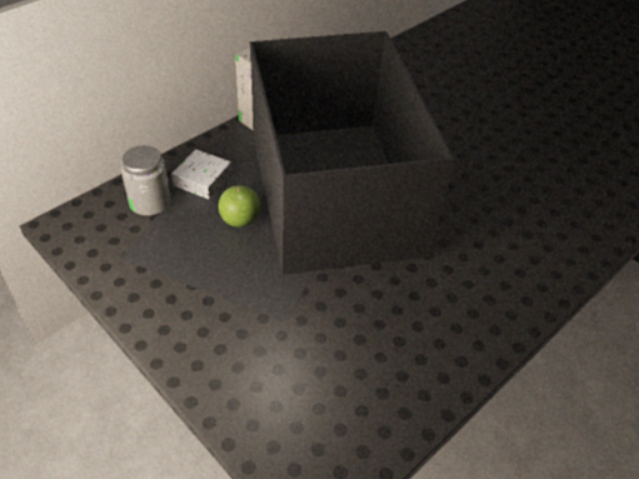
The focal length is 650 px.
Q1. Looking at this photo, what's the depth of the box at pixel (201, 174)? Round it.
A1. Approx. 1.2 metres

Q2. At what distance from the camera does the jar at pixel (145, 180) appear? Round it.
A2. Approx. 1.1 metres

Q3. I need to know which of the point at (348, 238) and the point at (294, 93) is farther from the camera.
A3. The point at (294, 93)

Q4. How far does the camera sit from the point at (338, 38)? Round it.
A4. Approx. 1.2 metres

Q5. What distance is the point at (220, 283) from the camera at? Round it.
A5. Approx. 1.1 metres

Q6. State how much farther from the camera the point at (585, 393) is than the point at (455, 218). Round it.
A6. Approx. 0.6 metres

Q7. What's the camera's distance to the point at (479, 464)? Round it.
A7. Approx. 1.7 metres

